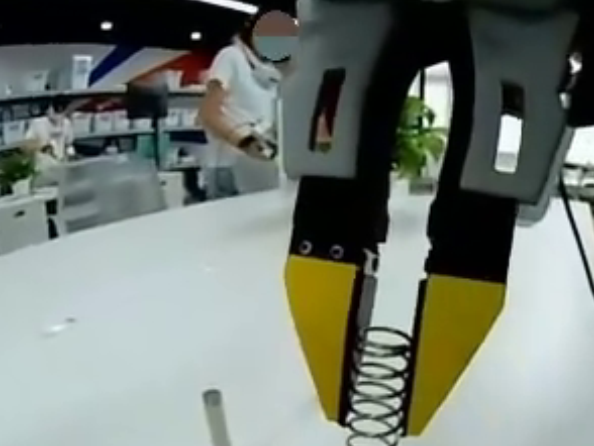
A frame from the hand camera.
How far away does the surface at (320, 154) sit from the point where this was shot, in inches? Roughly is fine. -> 5 in
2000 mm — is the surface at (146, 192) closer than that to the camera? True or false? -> false
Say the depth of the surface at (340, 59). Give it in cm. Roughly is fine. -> 12 cm
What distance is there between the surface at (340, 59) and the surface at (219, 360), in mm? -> 324 mm
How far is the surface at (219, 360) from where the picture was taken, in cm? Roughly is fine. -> 38 cm
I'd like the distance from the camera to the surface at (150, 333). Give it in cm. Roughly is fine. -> 44 cm
